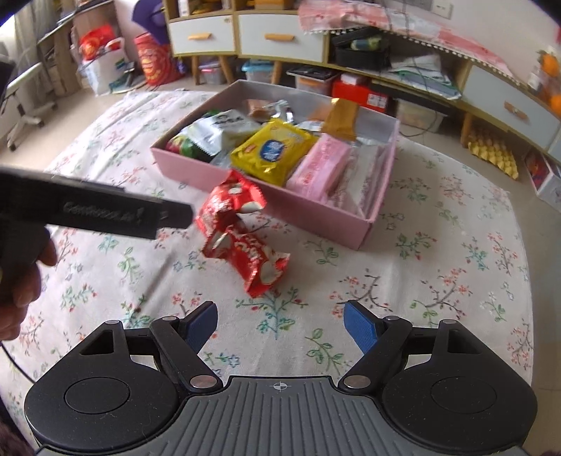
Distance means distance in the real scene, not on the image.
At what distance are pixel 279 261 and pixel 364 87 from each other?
95.5 centimetres

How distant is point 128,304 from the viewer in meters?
0.207

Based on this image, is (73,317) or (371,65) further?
(371,65)

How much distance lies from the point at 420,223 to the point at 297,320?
6.80 inches

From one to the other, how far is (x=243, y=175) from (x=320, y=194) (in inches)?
2.76

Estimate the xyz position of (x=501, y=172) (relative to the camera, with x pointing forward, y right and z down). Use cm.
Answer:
(80.4, 95.2, -29.9)

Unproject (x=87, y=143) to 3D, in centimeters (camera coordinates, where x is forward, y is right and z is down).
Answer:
(35.8, -35.7, -18.0)

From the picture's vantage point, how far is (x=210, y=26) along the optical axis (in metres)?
0.826

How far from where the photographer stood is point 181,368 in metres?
0.060

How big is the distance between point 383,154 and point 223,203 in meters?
0.202

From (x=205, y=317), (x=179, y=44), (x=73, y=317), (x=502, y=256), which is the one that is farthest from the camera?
(x=179, y=44)

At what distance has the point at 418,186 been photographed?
291mm

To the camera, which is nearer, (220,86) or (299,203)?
(299,203)

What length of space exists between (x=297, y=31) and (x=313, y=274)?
0.983m

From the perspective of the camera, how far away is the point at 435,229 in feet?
0.841

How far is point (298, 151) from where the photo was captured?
0.253m

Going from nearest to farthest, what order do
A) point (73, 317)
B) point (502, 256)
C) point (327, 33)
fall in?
point (73, 317) < point (502, 256) < point (327, 33)

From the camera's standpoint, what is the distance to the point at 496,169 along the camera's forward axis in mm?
811

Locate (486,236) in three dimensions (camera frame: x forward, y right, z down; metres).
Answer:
(0.250, 0.253, -0.006)

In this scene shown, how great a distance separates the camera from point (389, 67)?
762 mm

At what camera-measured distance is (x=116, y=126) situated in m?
0.382

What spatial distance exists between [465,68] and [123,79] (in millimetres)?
1880

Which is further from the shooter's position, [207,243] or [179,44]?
[179,44]
